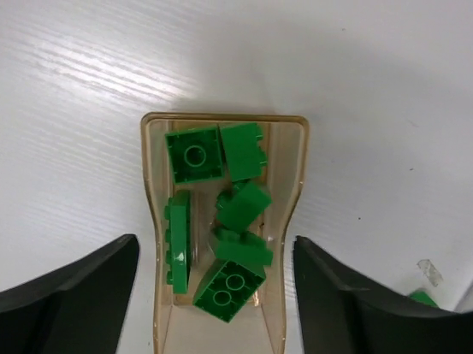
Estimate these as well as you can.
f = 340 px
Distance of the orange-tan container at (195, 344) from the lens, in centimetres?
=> 23.2 cm.
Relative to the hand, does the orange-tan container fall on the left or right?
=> Left.
